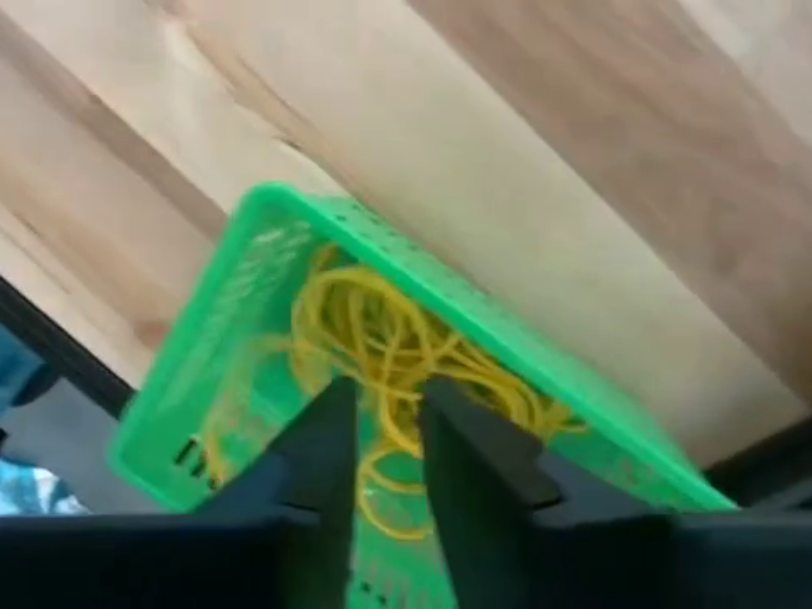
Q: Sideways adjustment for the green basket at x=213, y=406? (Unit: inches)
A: Just about 2.3 in left.
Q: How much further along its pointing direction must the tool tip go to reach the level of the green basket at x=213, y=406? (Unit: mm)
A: 82 mm forward.
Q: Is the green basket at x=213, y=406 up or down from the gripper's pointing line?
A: Move down.
